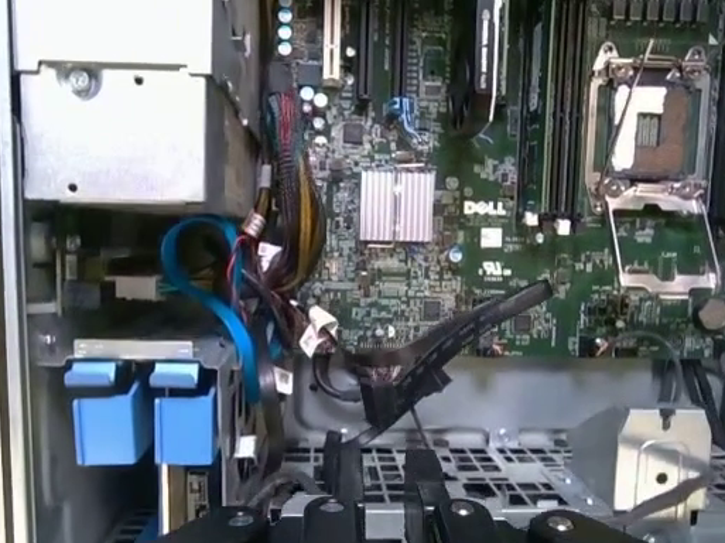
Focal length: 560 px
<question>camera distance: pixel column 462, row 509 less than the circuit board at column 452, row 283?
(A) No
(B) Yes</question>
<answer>B</answer>
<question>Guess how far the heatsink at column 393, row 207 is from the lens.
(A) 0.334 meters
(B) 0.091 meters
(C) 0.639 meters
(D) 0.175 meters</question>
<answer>A</answer>
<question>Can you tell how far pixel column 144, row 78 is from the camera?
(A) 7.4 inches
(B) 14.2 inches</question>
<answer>A</answer>
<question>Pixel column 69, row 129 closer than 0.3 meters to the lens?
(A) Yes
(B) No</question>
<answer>A</answer>
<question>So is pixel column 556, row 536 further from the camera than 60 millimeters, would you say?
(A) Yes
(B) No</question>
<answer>A</answer>
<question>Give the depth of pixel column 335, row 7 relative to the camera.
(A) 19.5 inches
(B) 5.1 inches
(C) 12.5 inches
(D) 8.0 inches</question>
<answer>C</answer>
